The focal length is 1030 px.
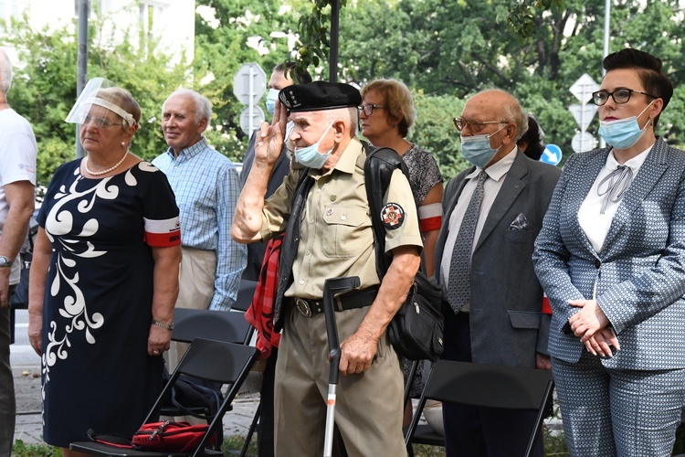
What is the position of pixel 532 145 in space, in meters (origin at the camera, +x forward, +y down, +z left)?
(6.03, -0.48, -1.11)

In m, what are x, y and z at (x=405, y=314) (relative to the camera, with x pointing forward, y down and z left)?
(3.79, 0.32, -0.23)

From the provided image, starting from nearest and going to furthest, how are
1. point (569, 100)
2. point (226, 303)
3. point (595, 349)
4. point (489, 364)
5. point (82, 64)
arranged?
point (595, 349) < point (489, 364) < point (226, 303) < point (82, 64) < point (569, 100)

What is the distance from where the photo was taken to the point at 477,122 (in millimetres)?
4859

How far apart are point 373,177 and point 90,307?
1.74 m

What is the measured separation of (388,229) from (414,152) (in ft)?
5.40

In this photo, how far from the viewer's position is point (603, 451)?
153 inches

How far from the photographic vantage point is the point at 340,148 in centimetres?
392

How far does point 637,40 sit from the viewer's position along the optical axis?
1341 inches

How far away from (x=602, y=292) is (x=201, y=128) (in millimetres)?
3245

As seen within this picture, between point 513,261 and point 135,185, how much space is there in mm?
1788

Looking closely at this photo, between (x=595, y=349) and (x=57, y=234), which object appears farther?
(x=57, y=234)

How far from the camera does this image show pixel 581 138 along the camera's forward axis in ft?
74.1

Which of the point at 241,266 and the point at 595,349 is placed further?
the point at 241,266

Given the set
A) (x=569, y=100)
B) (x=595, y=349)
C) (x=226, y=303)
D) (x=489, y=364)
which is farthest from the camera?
(x=569, y=100)

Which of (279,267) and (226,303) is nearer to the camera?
(279,267)

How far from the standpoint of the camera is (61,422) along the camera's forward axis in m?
4.85

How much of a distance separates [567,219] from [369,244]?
31.0 inches

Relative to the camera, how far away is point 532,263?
4.64m

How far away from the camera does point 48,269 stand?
498 cm

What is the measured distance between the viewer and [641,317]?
3.70m

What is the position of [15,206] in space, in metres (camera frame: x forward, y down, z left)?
(5.29, -0.11, 1.68)

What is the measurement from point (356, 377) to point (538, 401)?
0.91m
